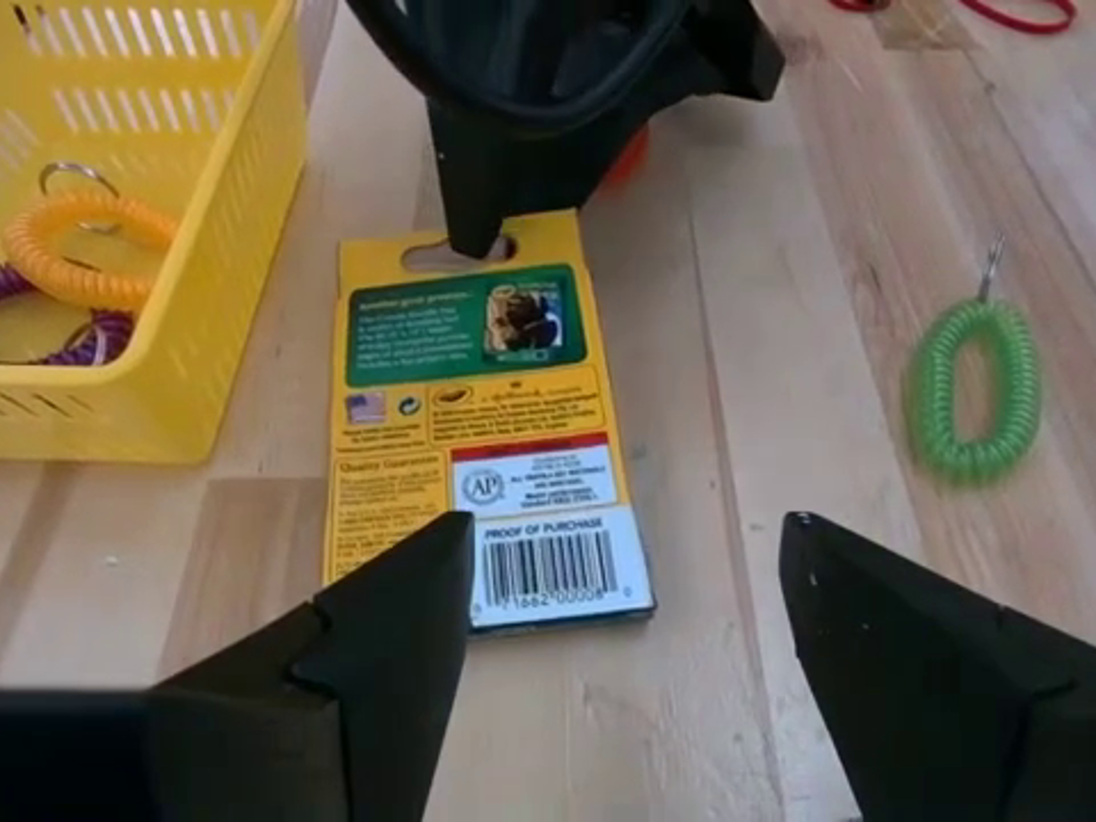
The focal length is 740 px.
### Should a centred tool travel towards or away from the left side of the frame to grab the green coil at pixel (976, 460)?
Away from

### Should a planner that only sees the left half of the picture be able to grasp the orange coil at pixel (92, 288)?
Yes

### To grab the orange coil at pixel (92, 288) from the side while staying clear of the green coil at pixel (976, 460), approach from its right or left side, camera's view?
Left

